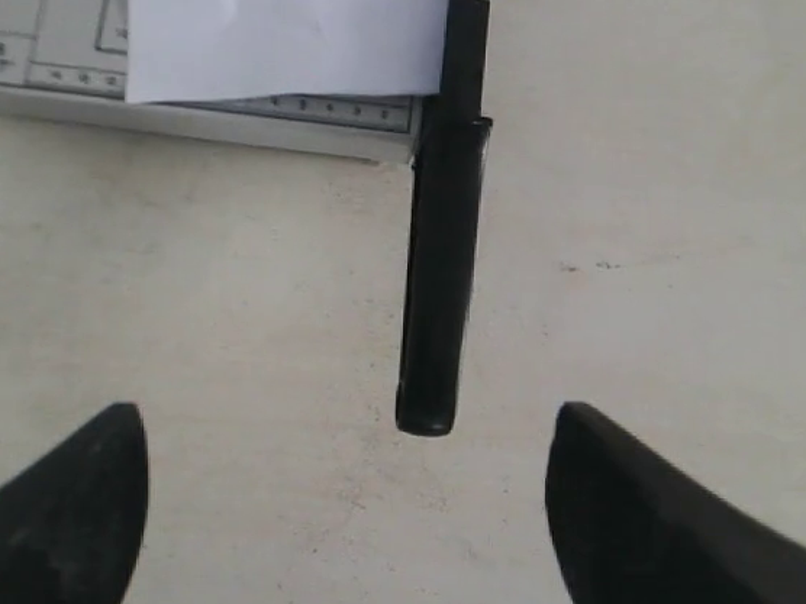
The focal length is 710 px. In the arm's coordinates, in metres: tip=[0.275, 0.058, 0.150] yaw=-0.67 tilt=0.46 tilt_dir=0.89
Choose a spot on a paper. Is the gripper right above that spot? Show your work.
Paper: pixel (229, 21)
Where the gripper would land: (340, 385)
Gap right in the image ~ -0.043 m
Gap up in the image ~ 0.135 m
Image right, in the arm's axes = (cos(yaw), sin(yaw)) = (cos(-0.67), sin(-0.67)) = (0.784, -0.621)
Image up, in the arm's axes = (-sin(yaw), cos(yaw)) = (0.621, 0.784)
Move = gap right * image right + gap up * image up = -0.043 * (0.784, -0.621) + 0.135 * (0.621, 0.784) = (0.050, 0.133) m
Target = tip + move = (0.275, 0.058) + (0.050, 0.133) = (0.325, 0.191) m
Distance to move = sqrt(0.050**2 + 0.133**2) = 0.142 m
Lined up (within 0.02 m)? 0.142 >= 0.02, so no
